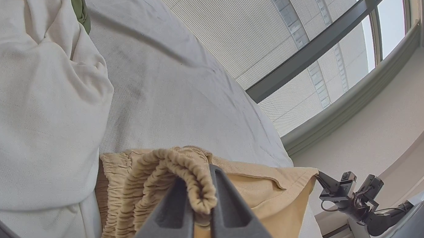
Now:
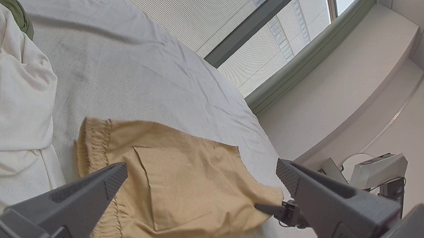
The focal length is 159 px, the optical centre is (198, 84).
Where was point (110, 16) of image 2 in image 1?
[167, 33]
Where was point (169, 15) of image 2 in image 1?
[218, 43]
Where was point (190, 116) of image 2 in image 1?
[241, 156]
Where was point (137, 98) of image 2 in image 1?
[194, 129]
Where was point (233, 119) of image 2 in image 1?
[275, 163]
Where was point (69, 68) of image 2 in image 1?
[125, 80]
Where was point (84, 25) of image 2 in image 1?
[144, 36]
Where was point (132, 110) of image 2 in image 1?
[189, 143]
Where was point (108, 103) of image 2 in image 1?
[165, 132]
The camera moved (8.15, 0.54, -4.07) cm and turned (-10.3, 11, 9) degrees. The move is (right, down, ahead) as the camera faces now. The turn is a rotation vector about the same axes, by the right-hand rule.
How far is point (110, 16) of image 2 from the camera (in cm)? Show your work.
Match in image 1: (167, 33)
Lens distortion: too large to triangulate
Depth: about 50.6 cm
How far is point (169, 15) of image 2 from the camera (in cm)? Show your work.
Match in image 1: (218, 43)
Lens distortion: small
Corrected for the turn = (218, 43) rotated by (10.3, -11, -9) degrees = (178, 10)
Disparity in x = 178 - 169 = 9 px, too small to triangulate
Depth: about 115.1 cm
